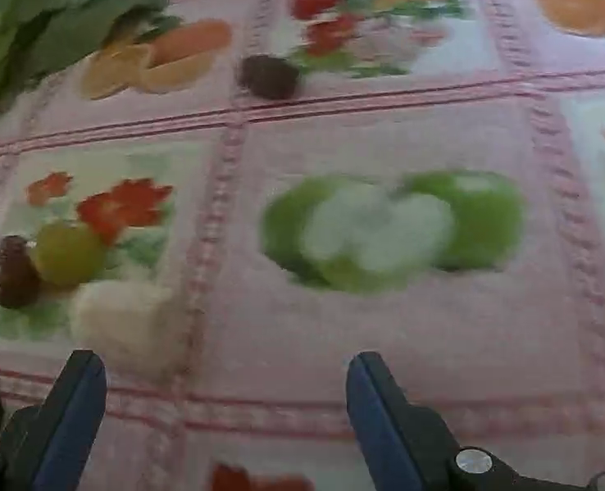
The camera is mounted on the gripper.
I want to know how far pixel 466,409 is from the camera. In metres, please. Roughly 0.120 m from the viewpoint.
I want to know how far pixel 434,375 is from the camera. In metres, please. Roughly 0.128 m from the viewpoint.
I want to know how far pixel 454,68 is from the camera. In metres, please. Roughly 0.191 m from the viewpoint.
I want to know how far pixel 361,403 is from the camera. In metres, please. Roughly 0.106 m from the viewpoint.
